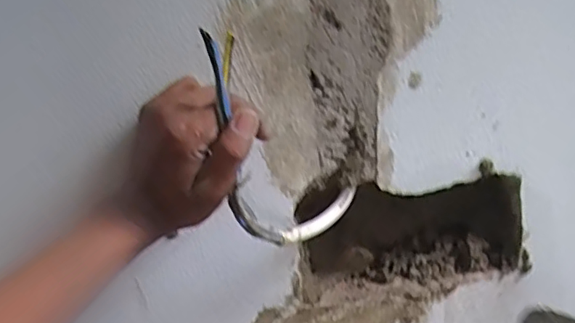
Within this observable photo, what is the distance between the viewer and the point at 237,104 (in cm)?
38.0

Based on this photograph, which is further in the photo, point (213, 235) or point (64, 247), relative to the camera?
point (213, 235)

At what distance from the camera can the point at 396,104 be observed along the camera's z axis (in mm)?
463

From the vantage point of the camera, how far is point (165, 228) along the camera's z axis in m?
0.401

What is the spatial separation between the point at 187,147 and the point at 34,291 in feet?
0.430

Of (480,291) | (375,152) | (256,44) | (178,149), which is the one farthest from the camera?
(480,291)

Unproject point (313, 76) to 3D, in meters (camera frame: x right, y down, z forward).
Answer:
(0.020, -0.067, 0.447)

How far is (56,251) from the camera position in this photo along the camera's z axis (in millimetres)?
380

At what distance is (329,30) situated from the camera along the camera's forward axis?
43.6 centimetres

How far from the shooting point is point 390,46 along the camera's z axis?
0.446 metres

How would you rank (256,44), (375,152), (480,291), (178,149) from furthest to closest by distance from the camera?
(480,291)
(375,152)
(256,44)
(178,149)

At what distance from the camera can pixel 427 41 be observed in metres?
0.450

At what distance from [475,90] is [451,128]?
3.7 centimetres

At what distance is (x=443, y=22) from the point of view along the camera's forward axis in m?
0.447

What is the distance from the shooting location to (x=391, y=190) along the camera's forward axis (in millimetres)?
488

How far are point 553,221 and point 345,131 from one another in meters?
0.228

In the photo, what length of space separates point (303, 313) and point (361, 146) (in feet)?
0.534

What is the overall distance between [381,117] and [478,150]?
0.094 meters

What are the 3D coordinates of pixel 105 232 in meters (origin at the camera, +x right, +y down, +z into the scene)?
(-0.125, 0.049, 0.391)

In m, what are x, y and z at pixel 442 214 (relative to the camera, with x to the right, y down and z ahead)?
(0.159, 0.055, 0.582)

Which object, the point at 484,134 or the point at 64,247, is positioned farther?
the point at 484,134

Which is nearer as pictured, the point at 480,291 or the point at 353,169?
the point at 353,169

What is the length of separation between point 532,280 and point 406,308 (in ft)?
0.411
